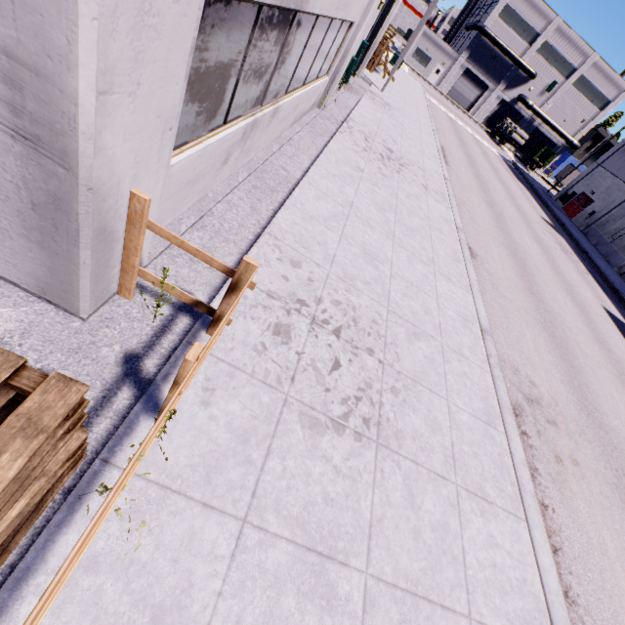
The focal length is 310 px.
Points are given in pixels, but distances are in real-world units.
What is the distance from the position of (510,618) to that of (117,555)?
12.8 ft

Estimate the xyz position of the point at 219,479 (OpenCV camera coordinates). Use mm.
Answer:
(-801, 1430, 2684)

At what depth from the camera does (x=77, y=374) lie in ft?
8.99

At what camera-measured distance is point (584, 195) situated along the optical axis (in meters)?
34.2

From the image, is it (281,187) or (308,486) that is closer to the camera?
(308,486)

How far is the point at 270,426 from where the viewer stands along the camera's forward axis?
10.5 feet

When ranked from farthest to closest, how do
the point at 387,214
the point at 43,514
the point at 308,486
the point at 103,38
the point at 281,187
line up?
the point at 387,214
the point at 281,187
the point at 308,486
the point at 43,514
the point at 103,38

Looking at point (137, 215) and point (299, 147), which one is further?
point (299, 147)

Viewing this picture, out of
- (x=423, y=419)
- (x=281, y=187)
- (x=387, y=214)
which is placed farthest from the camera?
(x=387, y=214)

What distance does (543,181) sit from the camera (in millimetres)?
53344

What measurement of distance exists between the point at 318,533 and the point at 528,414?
5.61 meters

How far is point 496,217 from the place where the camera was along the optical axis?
16.2 meters

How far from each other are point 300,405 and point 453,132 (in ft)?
111

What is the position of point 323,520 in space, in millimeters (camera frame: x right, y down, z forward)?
(105, 1942, 2910)

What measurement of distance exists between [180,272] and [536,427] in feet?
23.4

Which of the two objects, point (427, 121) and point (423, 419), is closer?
point (423, 419)

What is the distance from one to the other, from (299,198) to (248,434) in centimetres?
477

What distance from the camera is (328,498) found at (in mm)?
3055

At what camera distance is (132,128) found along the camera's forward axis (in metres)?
2.09

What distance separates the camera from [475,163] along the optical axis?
24.0 m

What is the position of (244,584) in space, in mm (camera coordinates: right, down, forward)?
(-512, 2053, 2359)

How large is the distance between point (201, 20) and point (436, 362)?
526cm

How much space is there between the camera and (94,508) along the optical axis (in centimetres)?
219
